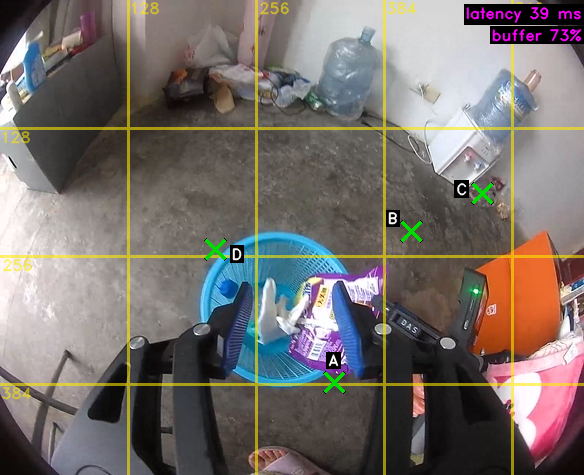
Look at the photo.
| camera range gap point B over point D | 7.3in |
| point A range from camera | 17.9in |
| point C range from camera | 41.2in |
